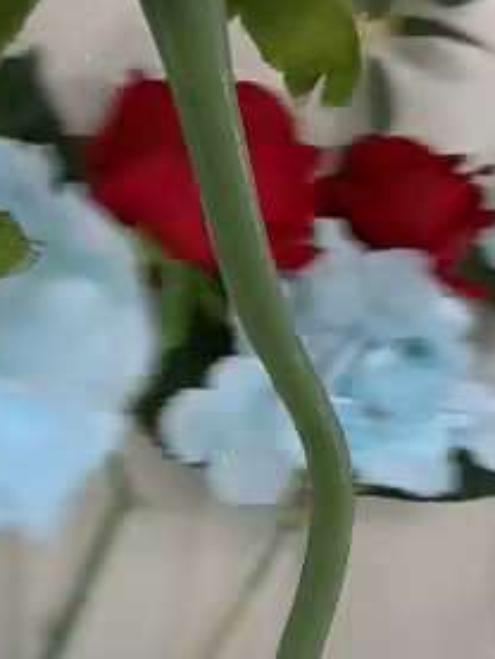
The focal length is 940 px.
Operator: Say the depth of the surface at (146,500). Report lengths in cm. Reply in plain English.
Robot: From the viewpoint of this photo, the surface at (146,500) is 37.6 cm away.
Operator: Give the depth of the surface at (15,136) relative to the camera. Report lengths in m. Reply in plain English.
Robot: The surface at (15,136) appears at a camera distance of 0.304 m.
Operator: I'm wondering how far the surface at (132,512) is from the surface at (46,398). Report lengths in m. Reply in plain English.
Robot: The 3D distance between the surface at (46,398) and the surface at (132,512) comes to 0.159 m.
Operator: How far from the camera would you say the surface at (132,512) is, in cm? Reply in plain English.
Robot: The distance between the lens and the surface at (132,512) is 37.2 cm.
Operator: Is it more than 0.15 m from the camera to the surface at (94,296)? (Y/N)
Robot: Y
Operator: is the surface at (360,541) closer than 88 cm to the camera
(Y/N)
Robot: Y
